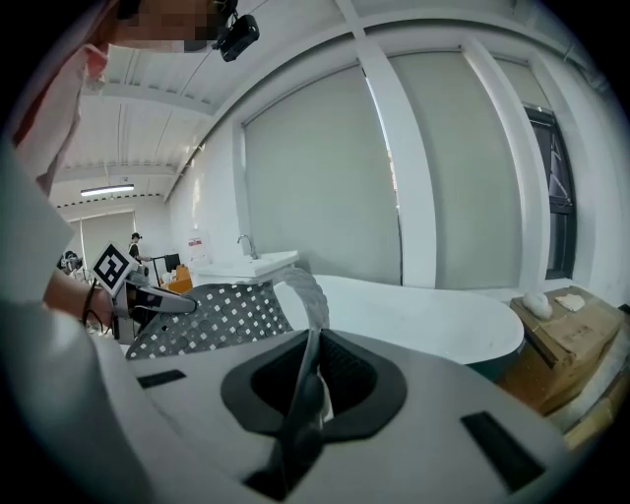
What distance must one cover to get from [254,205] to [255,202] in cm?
3.8

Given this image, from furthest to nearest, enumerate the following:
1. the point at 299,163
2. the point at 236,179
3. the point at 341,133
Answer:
the point at 236,179 > the point at 299,163 > the point at 341,133

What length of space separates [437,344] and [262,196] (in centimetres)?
197.8

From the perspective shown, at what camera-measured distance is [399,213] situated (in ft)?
3.193

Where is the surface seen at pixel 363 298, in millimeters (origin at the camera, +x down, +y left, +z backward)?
(288, -327, -973)

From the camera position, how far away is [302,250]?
1424mm

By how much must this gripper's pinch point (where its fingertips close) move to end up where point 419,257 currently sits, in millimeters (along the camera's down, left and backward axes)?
(-49, -667, -728)

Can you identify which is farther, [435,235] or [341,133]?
[341,133]

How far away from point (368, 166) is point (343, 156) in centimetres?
23.4

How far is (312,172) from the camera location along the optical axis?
121.1 centimetres

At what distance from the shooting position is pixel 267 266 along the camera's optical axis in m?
0.950

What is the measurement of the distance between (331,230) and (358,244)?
26.1cm

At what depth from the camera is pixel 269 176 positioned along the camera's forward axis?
4.736 feet

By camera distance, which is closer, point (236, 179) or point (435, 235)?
point (435, 235)

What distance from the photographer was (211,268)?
120.1cm

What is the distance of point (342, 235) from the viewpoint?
3.981 ft

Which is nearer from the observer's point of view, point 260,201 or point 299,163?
point 299,163

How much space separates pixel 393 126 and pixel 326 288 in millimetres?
1226

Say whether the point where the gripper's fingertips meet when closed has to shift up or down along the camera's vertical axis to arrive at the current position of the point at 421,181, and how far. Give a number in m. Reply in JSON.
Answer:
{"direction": "up", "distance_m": 0.511}

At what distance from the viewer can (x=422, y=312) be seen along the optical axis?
2.601 ft

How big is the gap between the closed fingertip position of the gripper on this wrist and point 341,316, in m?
0.979

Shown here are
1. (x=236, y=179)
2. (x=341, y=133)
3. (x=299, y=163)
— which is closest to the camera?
(x=341, y=133)

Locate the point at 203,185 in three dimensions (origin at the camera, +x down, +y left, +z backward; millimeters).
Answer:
(-1146, 1809, -1920)

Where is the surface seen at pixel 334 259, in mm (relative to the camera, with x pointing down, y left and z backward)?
(23, -159, -1289)

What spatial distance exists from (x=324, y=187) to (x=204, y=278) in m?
1.425

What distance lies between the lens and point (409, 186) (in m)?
0.781

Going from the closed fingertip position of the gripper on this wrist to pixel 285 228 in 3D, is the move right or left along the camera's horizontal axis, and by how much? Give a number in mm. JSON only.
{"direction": "left", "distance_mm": 295}
